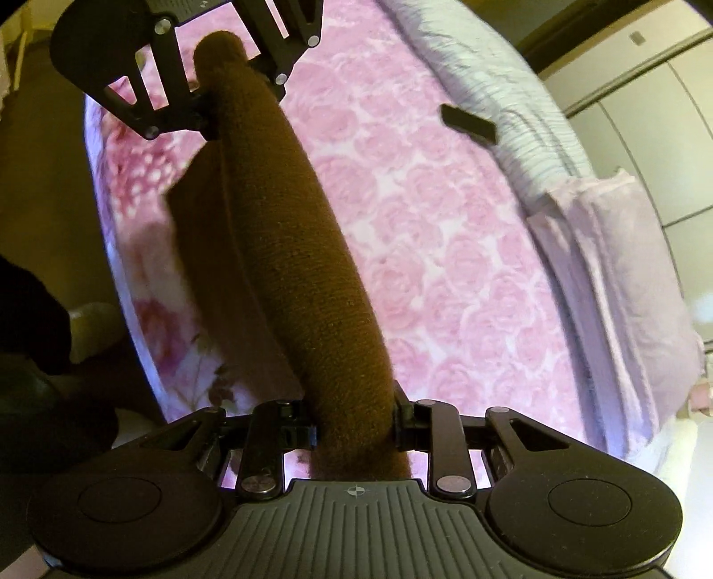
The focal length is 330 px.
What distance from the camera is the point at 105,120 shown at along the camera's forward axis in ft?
0.893

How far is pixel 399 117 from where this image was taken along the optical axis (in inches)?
21.41

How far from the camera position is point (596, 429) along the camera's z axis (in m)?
0.662

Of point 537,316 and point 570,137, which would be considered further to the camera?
point 570,137

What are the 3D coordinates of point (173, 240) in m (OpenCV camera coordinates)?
(-0.182, -0.070, 0.299)

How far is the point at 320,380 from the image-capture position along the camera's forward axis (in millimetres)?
98

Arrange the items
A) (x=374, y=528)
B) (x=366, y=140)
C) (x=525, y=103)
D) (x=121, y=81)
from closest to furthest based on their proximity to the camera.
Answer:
(x=374, y=528)
(x=121, y=81)
(x=366, y=140)
(x=525, y=103)

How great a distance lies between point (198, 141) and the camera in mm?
331

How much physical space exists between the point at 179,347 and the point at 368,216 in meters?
0.289

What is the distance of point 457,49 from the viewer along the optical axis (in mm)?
635

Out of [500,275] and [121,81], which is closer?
[121,81]

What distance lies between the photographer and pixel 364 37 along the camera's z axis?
60.6 cm

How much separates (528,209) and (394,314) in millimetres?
528

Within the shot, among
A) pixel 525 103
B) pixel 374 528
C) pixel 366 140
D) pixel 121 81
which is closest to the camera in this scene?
pixel 374 528

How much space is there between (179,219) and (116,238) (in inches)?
2.93

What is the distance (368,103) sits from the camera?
51.4 centimetres

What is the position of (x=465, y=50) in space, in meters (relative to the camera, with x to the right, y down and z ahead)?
(0.311, -0.696, 0.642)

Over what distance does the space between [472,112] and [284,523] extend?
2.896ft

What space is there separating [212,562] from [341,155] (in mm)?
483

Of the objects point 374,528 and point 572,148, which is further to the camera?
point 572,148

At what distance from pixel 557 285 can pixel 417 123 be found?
49.2 centimetres

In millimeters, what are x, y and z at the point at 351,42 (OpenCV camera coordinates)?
(4, -608, 570)

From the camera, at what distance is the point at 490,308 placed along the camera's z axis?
0.514 m
